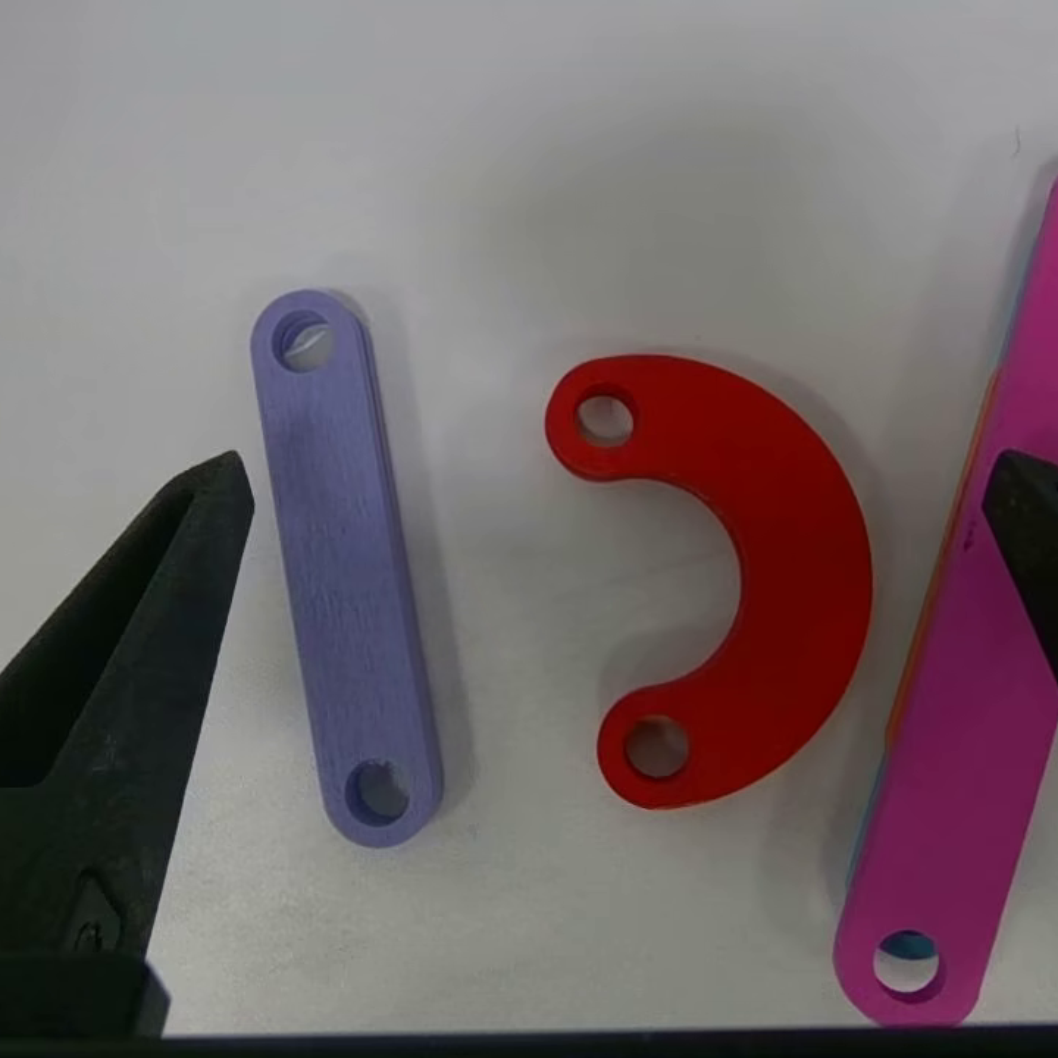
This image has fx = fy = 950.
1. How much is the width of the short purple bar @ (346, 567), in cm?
Close to 2.0 centimetres.
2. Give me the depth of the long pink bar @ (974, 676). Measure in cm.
Maybe 13.6 centimetres.
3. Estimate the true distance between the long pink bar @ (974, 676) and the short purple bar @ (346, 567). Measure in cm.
Looks like 9.5 centimetres.
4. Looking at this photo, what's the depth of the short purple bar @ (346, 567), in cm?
Roughly 14.9 centimetres from the viewpoint.
